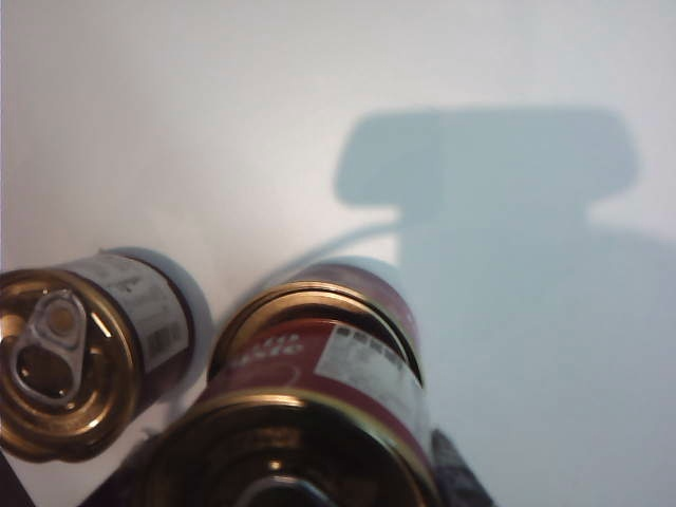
Which one is closer up, the point at (542,308) or the point at (152,459)?
Answer:
Looking at the point at (542,308) and the point at (152,459), the camera sits closer to the point at (152,459).
How far does the point at (475,336) lie from the point of view of this shot? Roughly is fine.
Answer:
The point at (475,336) is at a depth of 15 centimeters.
What is the depth value of the point at (585,310)? Roughly is fine.
Answer:
The point at (585,310) is at a depth of 14 centimeters.
